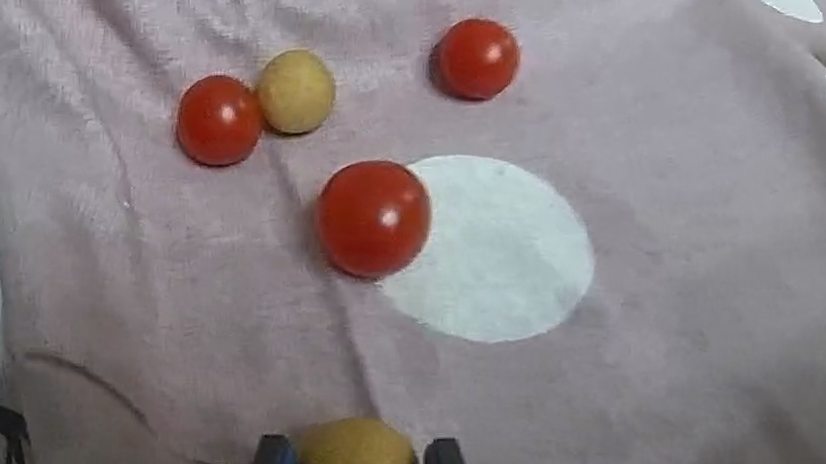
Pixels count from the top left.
### If objects were handed over in order from the top of the image to the bottom, which of the tan ball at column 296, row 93 or the red tomato at column 373, row 209 would be handed over first?
the tan ball

### Which of the red tomato at column 373, row 209 or the tan ball would a wiper moving upward from the image's bottom border reach sooner?
the red tomato

